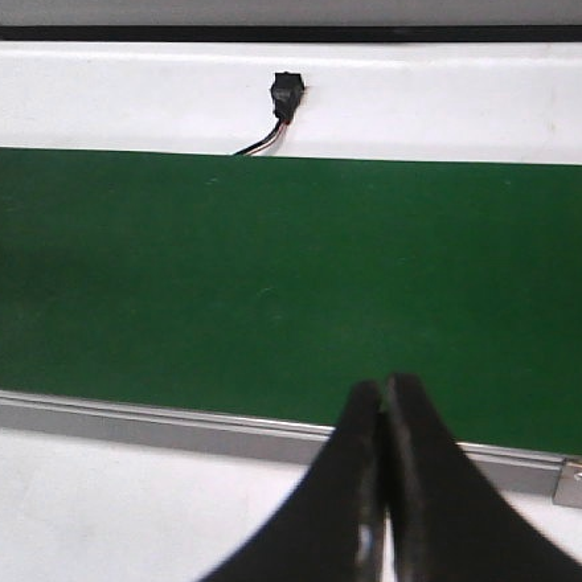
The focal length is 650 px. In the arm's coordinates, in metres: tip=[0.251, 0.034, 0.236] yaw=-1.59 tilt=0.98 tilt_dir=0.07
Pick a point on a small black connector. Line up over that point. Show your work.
Small black connector: at (287, 87)
Going straight down, the gripper lands at: (454, 578)
Offset right in the image ≈ -0.099 m
Offset up in the image ≈ 0.333 m
Image right, in the arm's axes = (cos(yaw), sin(yaw)) = (cos(-1.59), sin(-1.59)) = (-0.019, -1.000)
Image up, in the arm's axes = (-sin(yaw), cos(yaw)) = (1.000, -0.019)
Move = offset right · image right + offset up · image up = -0.099 · (-0.019, -1.000) + 0.333 · (1.000, -0.019) = (0.335, 0.093) m
Goal = tip + move = (0.251, 0.034) + (0.335, 0.093) = (0.586, 0.127) m
Distance to move = √(0.335² + 0.093²) = 0.348 m
Already lined up (within 0.02 m)? 0.348 ≥ 0.02, so no
